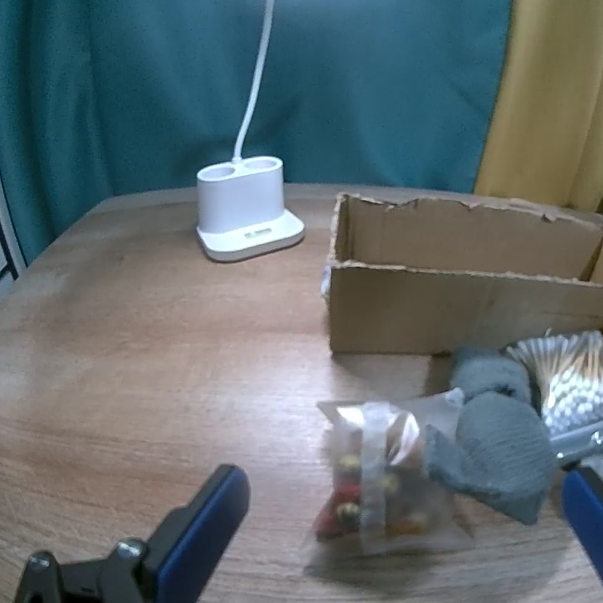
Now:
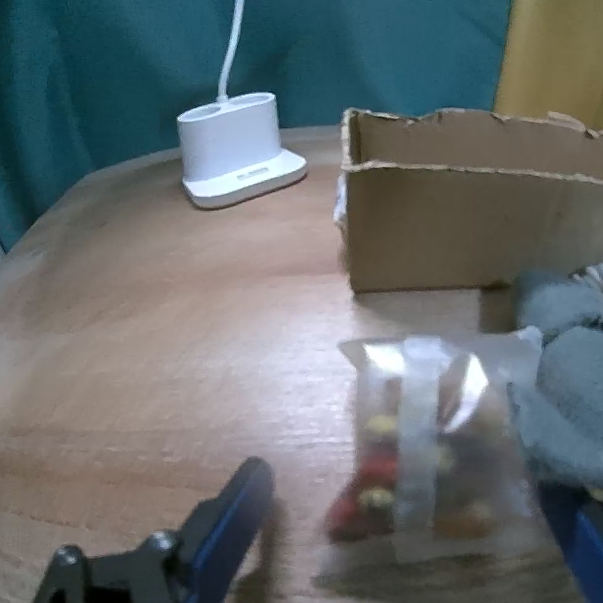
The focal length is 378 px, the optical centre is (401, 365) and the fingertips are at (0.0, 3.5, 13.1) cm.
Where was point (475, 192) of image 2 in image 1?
[424, 287]
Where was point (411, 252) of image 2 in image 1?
[375, 327]
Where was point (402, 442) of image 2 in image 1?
[363, 472]
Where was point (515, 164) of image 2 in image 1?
[469, 253]
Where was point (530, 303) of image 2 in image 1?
[459, 372]
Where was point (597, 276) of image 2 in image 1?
[525, 349]
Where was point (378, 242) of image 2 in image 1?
[351, 319]
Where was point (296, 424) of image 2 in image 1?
[280, 448]
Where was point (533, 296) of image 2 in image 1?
[463, 366]
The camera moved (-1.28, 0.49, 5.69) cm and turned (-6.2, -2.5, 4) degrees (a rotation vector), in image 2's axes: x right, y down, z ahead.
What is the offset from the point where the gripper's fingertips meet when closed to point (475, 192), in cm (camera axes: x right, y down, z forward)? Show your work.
Match in image 1: (424, 287)
Lens distortion: too large to triangulate
Depth by eye ≈ 14.4 cm
Right of the camera ≈ 3.1 cm
Down from the camera ≈ -7.2 cm
From the fingertips = (right, down, depth) - fingertips = (3.1, -7.2, 14.4) - (0.0, 3.5, 13.1) = (3.1, -10.7, 1.3) cm
Between the fingers? no
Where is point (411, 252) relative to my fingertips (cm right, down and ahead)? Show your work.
Match in image 1: (375, 327)
Lens distortion: too large to triangulate
Depth by eye ≈ 16.9 cm
Right of the camera ≈ 0.5 cm
Down from the camera ≈ -5.2 cm
From the fingertips = (right, down, depth) - fingertips = (0.5, -5.2, 16.9) - (0.0, 3.5, 13.1) = (0.5, -8.7, 3.8) cm
Between the fingers? no
